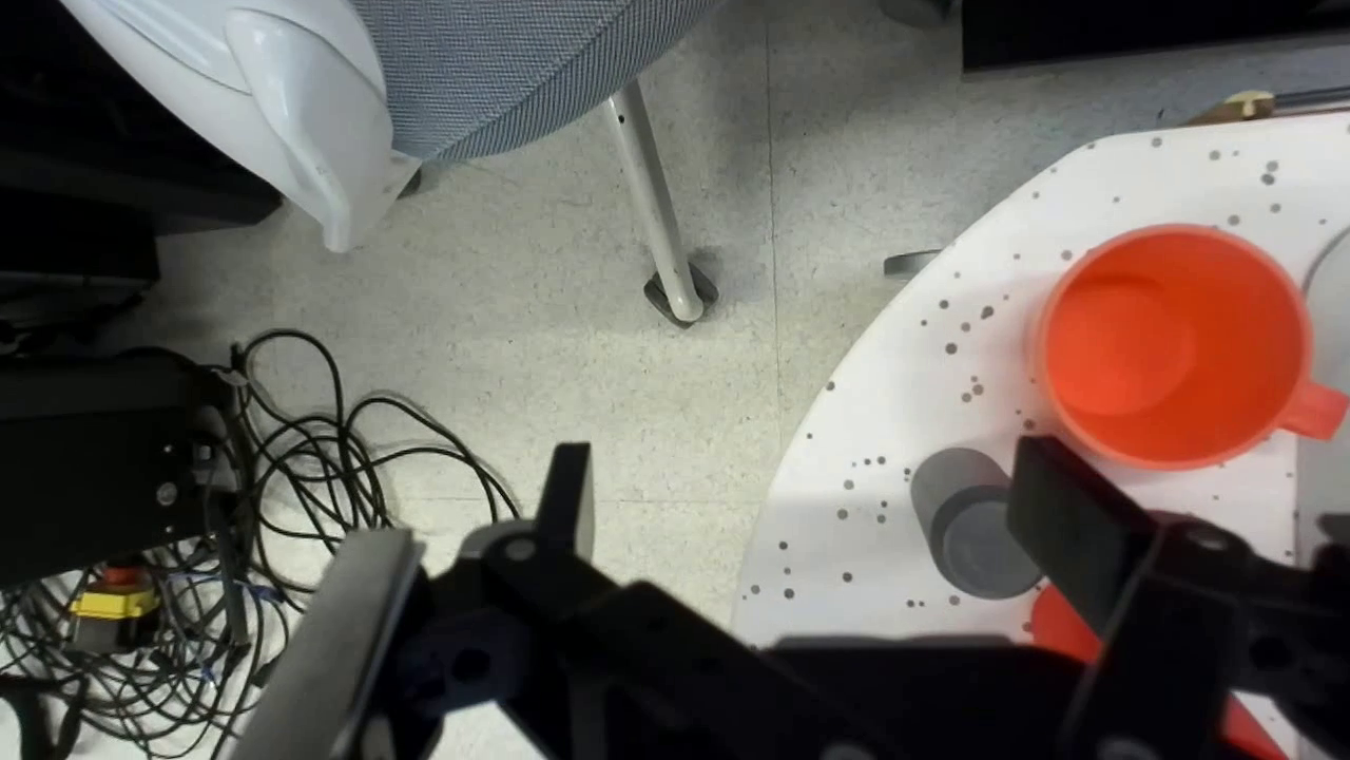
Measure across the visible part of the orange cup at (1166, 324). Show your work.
Physical span: about 5.6 cm
Opposite edges: (1142, 229), (1202, 467)
Span in the image = sqrt((1202 - 1142)^2 + (467 - 229)^2) = 245 px
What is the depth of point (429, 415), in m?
0.89
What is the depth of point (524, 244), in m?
0.85
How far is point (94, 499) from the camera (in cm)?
80.2
